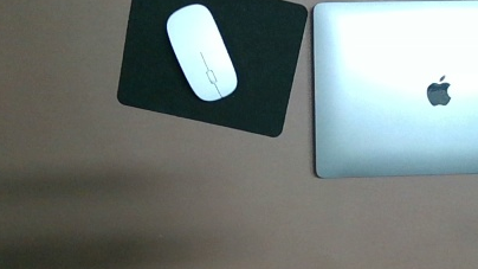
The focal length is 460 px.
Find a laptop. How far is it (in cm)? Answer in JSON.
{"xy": [432, 87], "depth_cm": 56.2}
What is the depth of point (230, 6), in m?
0.542
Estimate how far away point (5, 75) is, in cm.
54.9
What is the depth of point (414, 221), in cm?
59.9
